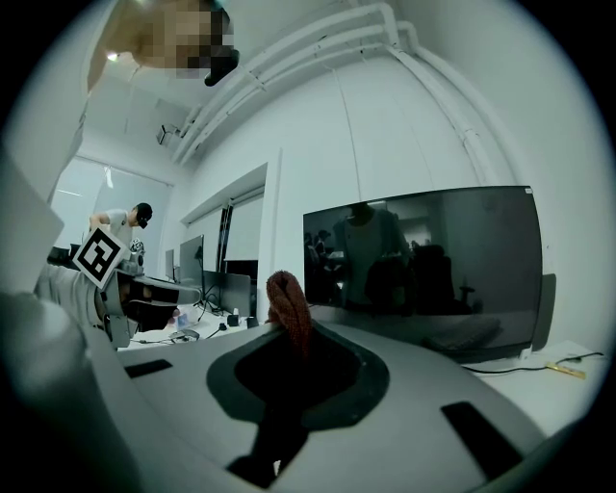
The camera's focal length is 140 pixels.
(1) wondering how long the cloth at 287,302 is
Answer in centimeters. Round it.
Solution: Somewhere around 5 cm.
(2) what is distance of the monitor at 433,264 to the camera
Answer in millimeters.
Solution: Roughly 236 mm.
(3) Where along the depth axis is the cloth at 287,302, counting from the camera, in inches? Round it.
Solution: The camera is 3 in from the cloth at 287,302.
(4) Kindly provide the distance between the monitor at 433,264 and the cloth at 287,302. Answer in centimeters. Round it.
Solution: Roughly 31 cm.
